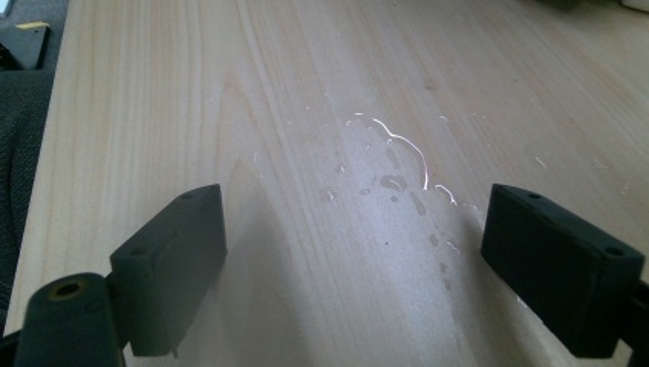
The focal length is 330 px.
Along the viewing direction, how far away is the spot at (136, 185)? Reply in plain English. It's roughly 115 millimeters from the lens.
Which has the lower depth value, the spot at (71, 139) or the spot at (334, 52)? Reply in plain English. The spot at (71, 139) is nearer the lens.
So is the spot at (596, 92) further from the camera than 60 millimeters, would you say? Yes.
Using depth, how far is the spot at (158, 242) from the spot at (383, 29)? Reply in plain English. Straight line: 137 millimeters.
Tell me if the spot at (383, 29) is nearer to the camera than 83 millimeters. No.
How far away does the spot at (158, 242) sit from the point where this was shot? Reply in plain English. The spot at (158, 242) sits about 63 millimeters away.
